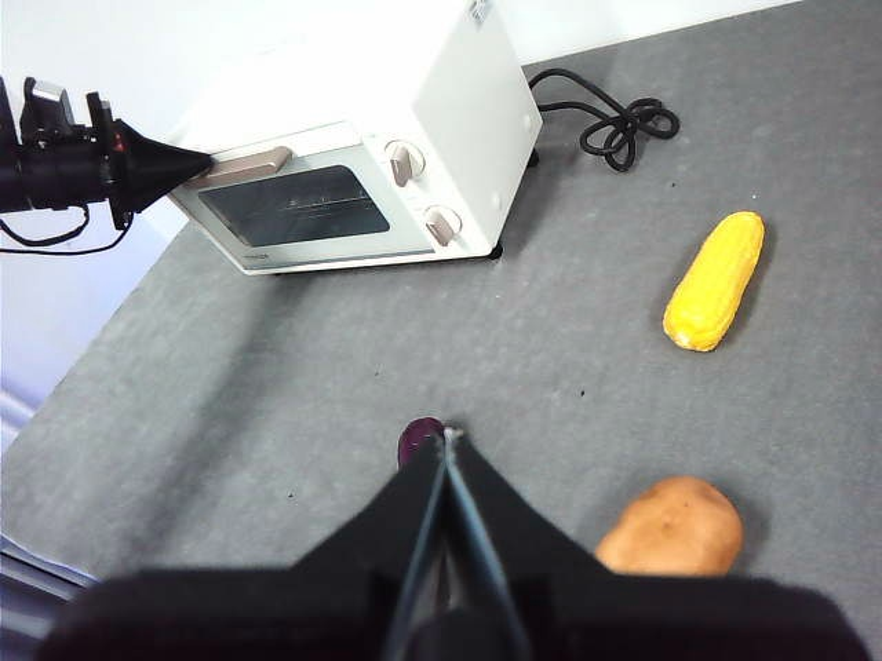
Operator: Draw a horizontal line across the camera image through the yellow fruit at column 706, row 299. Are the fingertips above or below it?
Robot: The fingertips appear below the yellow fruit at column 706, row 299 in the camera image.
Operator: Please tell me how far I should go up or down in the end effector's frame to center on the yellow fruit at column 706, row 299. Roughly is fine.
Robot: The up/down offset of the yellow fruit at column 706, row 299 from the tool axis, in the gripper's frame, is 7 centimeters down.
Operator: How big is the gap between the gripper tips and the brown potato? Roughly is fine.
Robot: The gap from the gripper tips to the brown potato is around 26 centimeters.
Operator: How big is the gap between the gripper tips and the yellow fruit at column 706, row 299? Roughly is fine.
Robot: The gap from the gripper tips to the yellow fruit at column 706, row 299 is around 36 centimeters.
